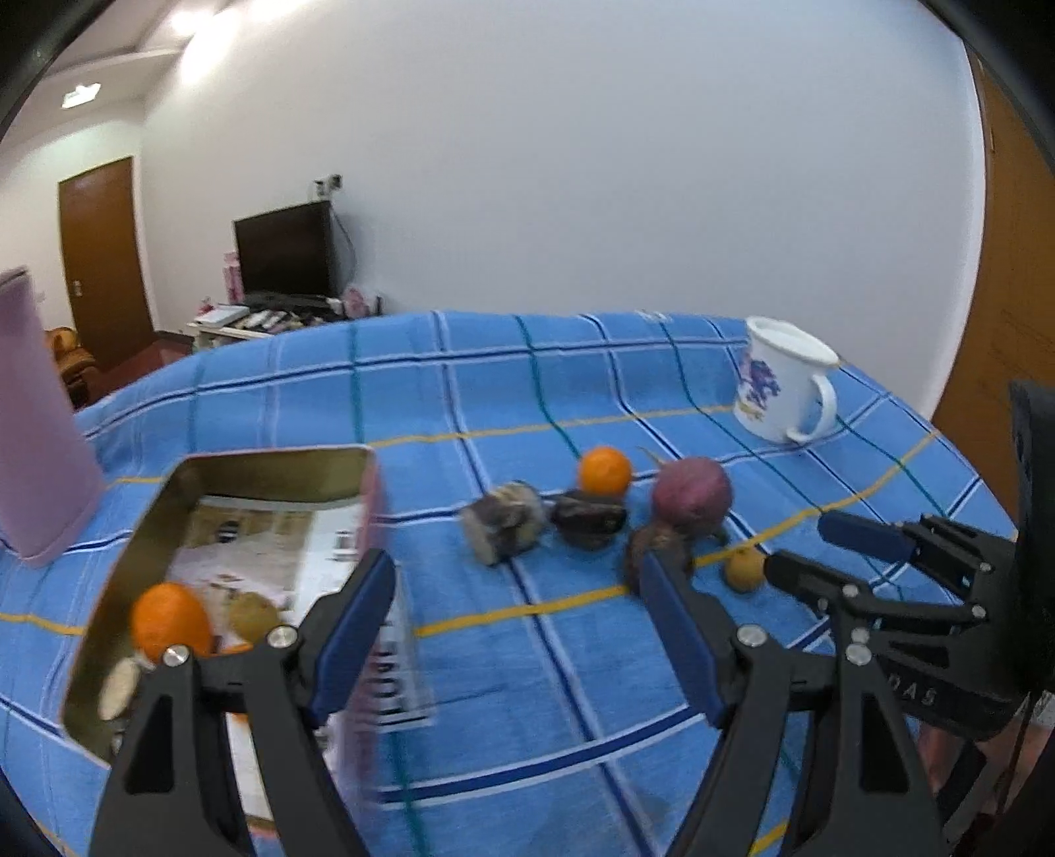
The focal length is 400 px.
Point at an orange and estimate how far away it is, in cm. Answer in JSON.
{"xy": [606, 471], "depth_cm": 23.8}
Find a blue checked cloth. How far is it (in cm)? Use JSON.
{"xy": [562, 739], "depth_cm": 13.3}
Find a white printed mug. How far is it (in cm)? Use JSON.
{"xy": [785, 364], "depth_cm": 28.3}
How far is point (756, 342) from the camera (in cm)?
30.3
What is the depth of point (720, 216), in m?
0.93
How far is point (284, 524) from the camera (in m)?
0.22
